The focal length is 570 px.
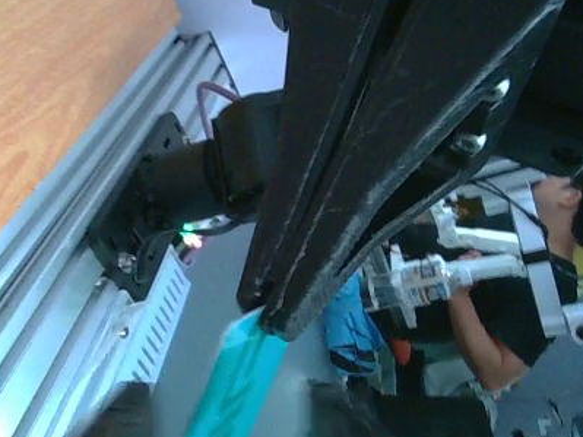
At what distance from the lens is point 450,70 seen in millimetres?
102

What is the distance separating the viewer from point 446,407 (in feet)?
4.991

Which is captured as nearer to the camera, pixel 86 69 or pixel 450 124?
pixel 450 124

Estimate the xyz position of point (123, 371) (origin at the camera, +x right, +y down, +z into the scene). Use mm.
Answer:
(-115, 105, 381)

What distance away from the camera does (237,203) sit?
1.346 ft

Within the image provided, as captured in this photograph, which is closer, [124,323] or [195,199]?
[124,323]

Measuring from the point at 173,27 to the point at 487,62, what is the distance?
0.565 m

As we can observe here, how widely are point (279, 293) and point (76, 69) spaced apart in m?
0.371

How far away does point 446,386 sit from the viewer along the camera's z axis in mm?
3118

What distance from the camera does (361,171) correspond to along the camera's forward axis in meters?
0.104

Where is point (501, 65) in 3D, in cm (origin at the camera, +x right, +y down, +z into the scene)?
(3.6, -2.7, 10.3)

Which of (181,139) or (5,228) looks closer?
(5,228)

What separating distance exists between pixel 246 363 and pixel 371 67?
6.0 centimetres

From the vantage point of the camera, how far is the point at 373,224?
130 millimetres

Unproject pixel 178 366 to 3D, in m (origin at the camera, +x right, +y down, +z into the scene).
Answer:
(-0.090, 0.118, 0.451)

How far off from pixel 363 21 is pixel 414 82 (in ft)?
0.051

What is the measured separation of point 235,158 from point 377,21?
0.299 m

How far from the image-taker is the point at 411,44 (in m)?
0.103

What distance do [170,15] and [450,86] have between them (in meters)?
0.568

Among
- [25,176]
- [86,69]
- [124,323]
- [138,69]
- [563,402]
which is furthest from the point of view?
[563,402]

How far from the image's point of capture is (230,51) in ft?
2.373

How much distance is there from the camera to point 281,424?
0.607 metres

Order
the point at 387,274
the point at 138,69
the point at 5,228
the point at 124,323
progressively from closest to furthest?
1. the point at 5,228
2. the point at 124,323
3. the point at 138,69
4. the point at 387,274
